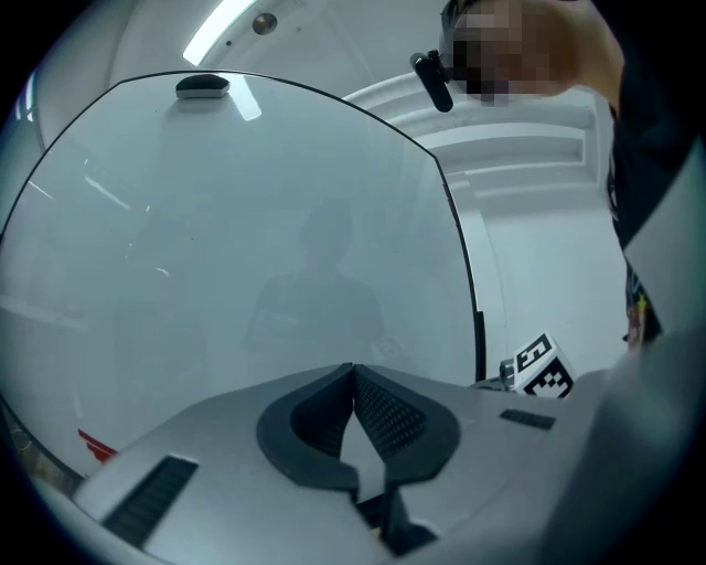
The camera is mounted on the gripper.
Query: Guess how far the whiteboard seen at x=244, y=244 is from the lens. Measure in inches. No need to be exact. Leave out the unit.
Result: 6
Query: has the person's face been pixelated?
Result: Yes, it's pixelated.
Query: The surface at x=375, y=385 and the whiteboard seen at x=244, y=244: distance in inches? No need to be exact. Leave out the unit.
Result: 7
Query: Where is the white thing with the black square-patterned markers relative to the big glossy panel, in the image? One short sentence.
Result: It's to the right of the panel, by its lower right edge.
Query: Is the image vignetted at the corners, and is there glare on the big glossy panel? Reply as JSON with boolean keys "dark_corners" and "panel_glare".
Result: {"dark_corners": true, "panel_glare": true}
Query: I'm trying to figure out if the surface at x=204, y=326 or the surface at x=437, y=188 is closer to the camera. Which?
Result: surface at x=204, y=326
